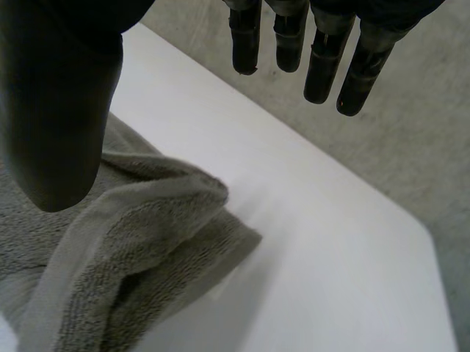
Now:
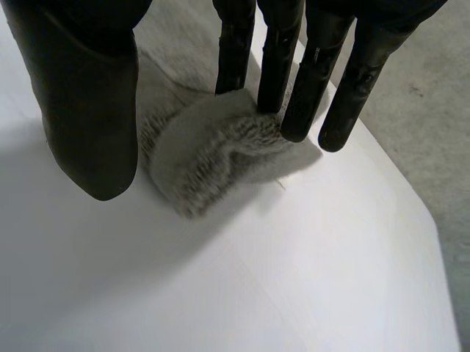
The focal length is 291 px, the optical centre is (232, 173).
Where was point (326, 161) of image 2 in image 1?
[272, 238]
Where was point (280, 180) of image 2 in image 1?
[209, 295]
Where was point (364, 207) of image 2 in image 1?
[323, 270]
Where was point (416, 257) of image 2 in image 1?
[398, 298]
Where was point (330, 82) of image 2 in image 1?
[287, 128]
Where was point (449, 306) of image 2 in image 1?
[450, 340]
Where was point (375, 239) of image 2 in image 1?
[337, 304]
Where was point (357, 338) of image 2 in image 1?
out of view
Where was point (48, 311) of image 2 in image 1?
out of view
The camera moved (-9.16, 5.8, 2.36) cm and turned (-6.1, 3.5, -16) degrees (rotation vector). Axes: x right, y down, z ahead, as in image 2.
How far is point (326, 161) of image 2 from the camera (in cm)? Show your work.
Same point in image 1: (272, 238)
Lens distortion: small
Corrected for the turn = (272, 238) rotated by (6.1, -3.5, 16) degrees = (239, 212)
Disparity in x = 239 - 326 = -87 px
Pixels from centre = 239 - 232 = 7 px
Depth = (focal length · move right - pixels from centre · move ahead) / disparity = (291 · (-9.16) - 7 · 2.36) / (-87) = (-2665.56 - 16.52) / (-87) = -2682.08 / (-87) = 30.8 cm
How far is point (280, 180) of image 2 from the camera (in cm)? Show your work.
Same point in image 1: (209, 295)
Lens distortion: small
Corrected for the turn = (209, 295) rotated by (6.1, -3.5, 16) degrees = (165, 248)
Disparity in x = 165 - 280 = -115 px
Pixels from centre = 165 - 232 = -67 px
Depth = (focal length · move right - pixels from centre · move ahead) / disparity = (291 · (-9.16) - (-67) · 2.36) / (-115) = (-2665.56 - (-158.12)) / (-115) = -2507.44 / (-115) = 21.8 cm
